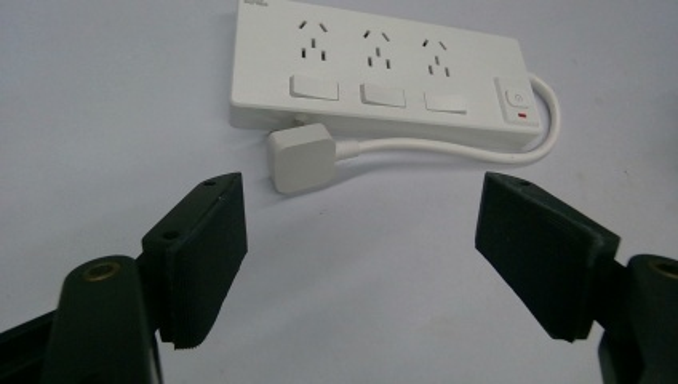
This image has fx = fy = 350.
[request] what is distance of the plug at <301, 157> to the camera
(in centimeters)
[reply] 18.6 cm
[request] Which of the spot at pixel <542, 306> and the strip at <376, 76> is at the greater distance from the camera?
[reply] the strip at <376, 76>
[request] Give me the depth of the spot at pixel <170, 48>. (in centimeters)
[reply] 22.4 cm
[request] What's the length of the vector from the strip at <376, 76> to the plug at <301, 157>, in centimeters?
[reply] 8.0 cm
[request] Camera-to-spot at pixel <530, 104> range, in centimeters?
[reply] 23.9 cm
